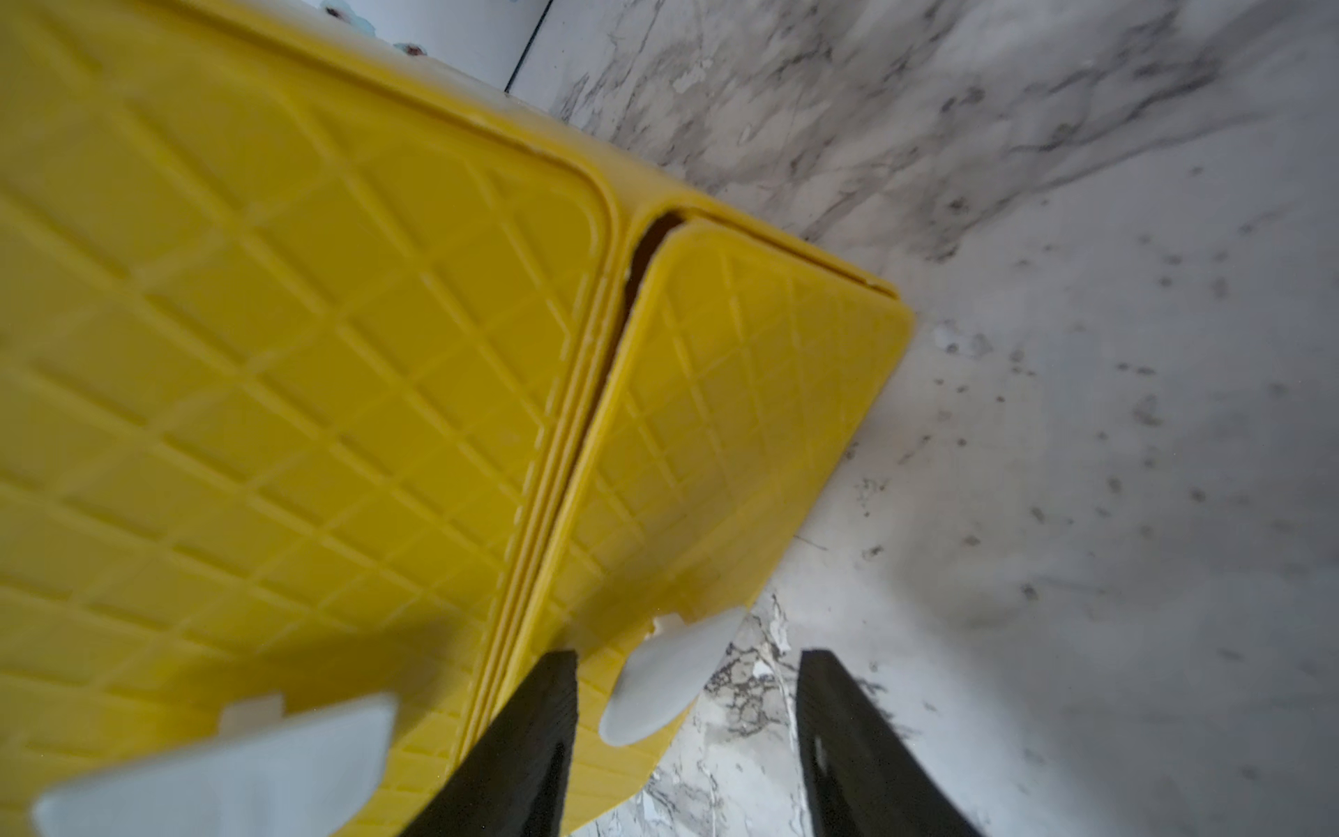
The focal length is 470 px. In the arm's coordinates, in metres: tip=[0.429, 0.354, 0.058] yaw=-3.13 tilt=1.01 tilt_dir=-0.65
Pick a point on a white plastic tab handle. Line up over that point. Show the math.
White plastic tab handle: pixel (671, 664)
Where the gripper would land: (817, 630)
Offset right in the image ≈ -0.015 m
Offset up in the image ≈ -0.003 m
Image right, in the arm's axes = (cos(yaw), sin(yaw)) = (cos(-3.13), sin(-3.13)) = (-1.000, -0.012)
Image up, in the arm's axes = (-sin(yaw), cos(yaw)) = (0.012, -1.000)
Move = offset right × image right + offset up × image up = -0.015 × (-1.000, -0.012) + (-0.003) × (0.012, -1.000) = (0.015, 0.003) m
Target = tip + move = (0.429, 0.354) + (0.015, 0.003) = (0.444, 0.357) m
Distance to move = √(0.015² + 0.003²) = 0.015 m
Already lined up (within 0.02 m)? 0.015 < 0.02, so yes
